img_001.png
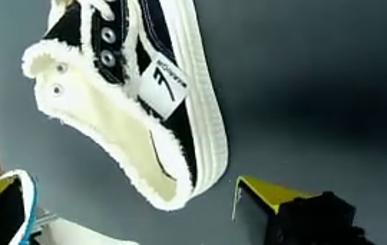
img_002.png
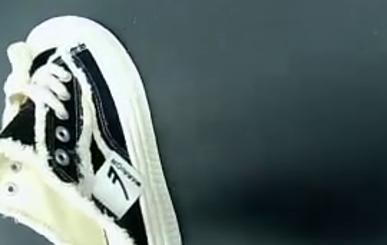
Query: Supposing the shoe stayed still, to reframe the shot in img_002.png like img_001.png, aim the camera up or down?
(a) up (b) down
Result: b
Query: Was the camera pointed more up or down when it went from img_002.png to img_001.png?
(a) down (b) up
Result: a
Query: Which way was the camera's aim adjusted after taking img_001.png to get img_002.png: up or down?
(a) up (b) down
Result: a
